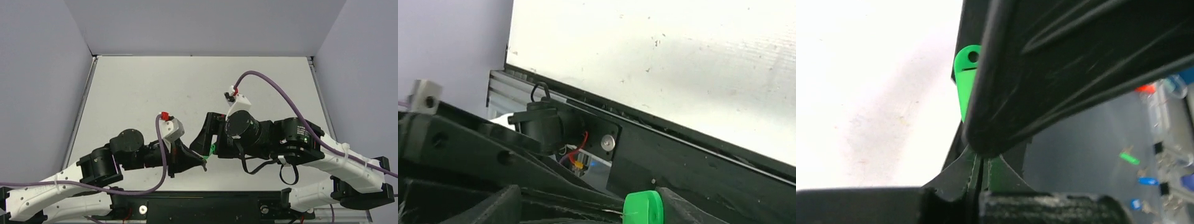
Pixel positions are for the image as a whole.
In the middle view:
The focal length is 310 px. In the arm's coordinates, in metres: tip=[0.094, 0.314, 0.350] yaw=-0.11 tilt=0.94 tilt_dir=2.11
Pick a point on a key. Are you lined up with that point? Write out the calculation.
Key: at (616, 211)
Going straight down, the gripper lands at: (755, 134)
Gap right in the picture ≈ -0.003 m
Gap up in the picture ≈ -0.019 m
Picture right, in the arm's axes = (cos(yaw), sin(yaw)) = (cos(-0.11), sin(-0.11)) = (0.994, -0.110)
Picture up, in the arm's axes = (-sin(yaw), cos(yaw)) = (0.110, 0.994)
Move = gap right * picture right + gap up * picture up = -0.003 * (0.994, -0.110) + (-0.019) * (0.110, 0.994) = (-0.005, -0.019) m
Target = tip + move = (0.094, 0.314) + (-0.005, -0.019) = (0.089, 0.295) m
Length of the move = sqrt((-0.005)^2 + (-0.019)^2) = 0.01965 m
Lined up (within 0.02 m)? 0.01965 < 0.02, so yes
